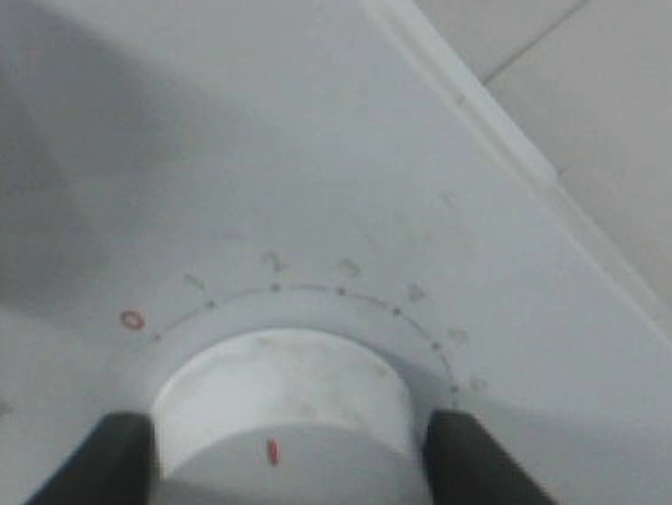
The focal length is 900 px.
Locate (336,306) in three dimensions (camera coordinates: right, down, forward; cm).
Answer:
(0.0, 0.7, 10.9)

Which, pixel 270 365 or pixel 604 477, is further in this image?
pixel 604 477

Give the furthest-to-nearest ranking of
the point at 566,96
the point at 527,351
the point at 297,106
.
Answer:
the point at 566,96
the point at 527,351
the point at 297,106

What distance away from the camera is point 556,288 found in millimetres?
114

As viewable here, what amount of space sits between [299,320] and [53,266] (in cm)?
3.0

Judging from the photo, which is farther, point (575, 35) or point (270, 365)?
point (575, 35)

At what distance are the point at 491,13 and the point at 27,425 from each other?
1.132 feet

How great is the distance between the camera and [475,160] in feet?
0.337

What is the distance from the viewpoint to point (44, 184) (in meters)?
0.097

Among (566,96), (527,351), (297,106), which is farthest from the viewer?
(566,96)

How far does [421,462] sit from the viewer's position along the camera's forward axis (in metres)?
0.107

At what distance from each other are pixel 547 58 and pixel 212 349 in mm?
281

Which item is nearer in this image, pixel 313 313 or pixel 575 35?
pixel 313 313

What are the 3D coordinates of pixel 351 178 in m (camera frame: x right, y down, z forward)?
(0.002, -0.008, 0.101)

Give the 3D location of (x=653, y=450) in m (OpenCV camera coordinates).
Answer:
(0.045, 0.028, 0.132)

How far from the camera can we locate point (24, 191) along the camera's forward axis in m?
0.097

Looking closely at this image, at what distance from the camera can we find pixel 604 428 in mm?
128

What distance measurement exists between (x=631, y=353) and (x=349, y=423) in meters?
0.043

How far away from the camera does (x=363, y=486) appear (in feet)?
0.344

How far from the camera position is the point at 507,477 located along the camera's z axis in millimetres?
103

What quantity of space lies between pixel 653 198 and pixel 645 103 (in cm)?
4.7

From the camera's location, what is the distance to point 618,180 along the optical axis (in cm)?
28.1
